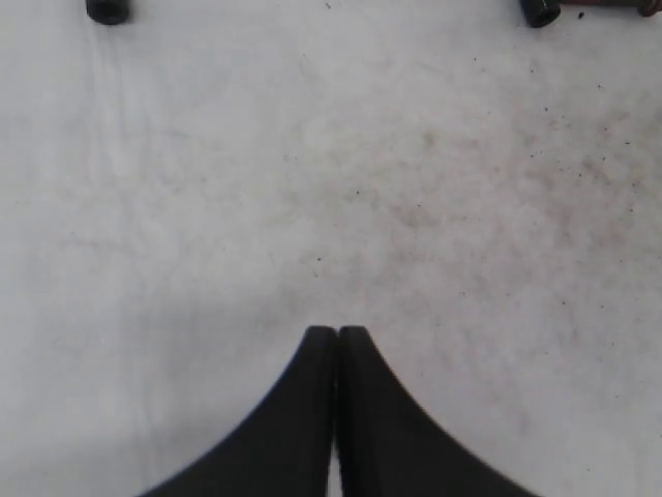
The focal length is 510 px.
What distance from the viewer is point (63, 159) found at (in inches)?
8.33

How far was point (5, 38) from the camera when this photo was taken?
0.222m

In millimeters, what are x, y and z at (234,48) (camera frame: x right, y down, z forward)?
(-48, -87, 250)

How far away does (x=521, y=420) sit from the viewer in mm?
225

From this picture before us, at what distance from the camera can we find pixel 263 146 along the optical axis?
23.7 cm

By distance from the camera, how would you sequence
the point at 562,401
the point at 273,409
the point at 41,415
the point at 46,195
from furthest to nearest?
the point at 562,401 → the point at 46,195 → the point at 41,415 → the point at 273,409

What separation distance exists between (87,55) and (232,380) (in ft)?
0.511

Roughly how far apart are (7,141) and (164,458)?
0.139 metres

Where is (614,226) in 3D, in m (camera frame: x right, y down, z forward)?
(0.150, 0.000, 0.274)

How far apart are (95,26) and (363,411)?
0.226m

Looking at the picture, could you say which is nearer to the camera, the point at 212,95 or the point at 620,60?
the point at 212,95

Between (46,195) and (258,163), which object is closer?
(46,195)

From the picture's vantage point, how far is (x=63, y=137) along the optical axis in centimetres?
21.5

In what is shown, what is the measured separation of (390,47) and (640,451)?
0.756ft

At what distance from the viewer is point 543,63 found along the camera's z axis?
0.300m

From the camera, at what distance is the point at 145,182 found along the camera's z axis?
0.217 metres

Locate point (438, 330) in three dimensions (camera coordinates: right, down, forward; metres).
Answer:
(0.047, 0.047, 0.229)

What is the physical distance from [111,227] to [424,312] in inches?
5.44

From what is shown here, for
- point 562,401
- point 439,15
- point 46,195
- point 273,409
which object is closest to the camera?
point 273,409

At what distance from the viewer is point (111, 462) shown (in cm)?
18.1

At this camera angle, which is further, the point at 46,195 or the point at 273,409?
the point at 46,195

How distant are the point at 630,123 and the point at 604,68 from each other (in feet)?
0.123

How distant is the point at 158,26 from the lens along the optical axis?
0.243 meters
